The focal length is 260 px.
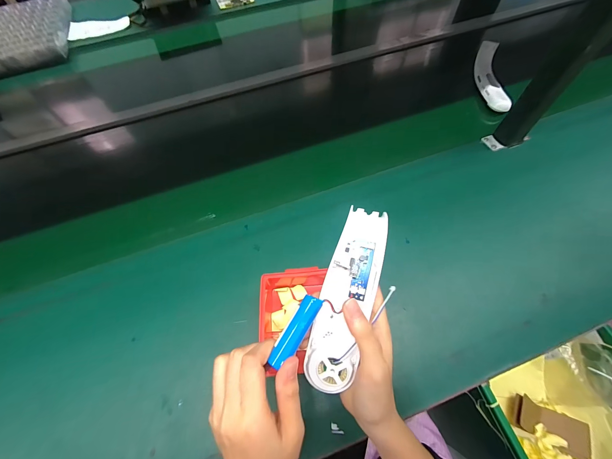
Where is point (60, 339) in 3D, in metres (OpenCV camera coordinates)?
(-0.395, 0.177, 0.416)

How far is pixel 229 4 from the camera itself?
3.044 ft

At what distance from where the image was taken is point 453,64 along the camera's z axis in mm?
1423

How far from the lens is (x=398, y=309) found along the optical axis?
414 mm

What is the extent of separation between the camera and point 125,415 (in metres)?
0.365

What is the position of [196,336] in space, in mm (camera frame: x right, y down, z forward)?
(-174, 169, 409)

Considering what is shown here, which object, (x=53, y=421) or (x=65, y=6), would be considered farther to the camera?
(x=65, y=6)

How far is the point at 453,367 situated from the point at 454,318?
7.3 cm

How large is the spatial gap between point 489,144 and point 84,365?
85.9 centimetres

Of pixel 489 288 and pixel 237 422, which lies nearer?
pixel 237 422

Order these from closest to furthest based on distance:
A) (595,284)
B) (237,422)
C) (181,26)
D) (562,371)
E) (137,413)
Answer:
1. (237,422)
2. (137,413)
3. (595,284)
4. (562,371)
5. (181,26)

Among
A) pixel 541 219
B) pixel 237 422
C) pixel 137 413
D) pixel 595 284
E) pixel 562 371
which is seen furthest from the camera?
pixel 562 371

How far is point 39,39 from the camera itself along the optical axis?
83.6cm

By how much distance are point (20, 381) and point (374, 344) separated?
54.2 cm

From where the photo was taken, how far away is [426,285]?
44.0cm

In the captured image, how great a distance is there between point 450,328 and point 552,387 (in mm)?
431

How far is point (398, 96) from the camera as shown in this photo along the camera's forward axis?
164.8 cm

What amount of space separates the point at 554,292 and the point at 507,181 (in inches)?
9.57

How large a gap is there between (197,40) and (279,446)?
1.277 meters

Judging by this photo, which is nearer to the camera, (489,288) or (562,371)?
(489,288)

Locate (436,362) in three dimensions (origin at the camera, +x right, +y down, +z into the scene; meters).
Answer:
(0.192, 0.195, 0.379)

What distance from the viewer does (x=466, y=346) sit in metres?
0.390

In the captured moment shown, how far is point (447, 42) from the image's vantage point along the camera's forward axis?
4.475 feet
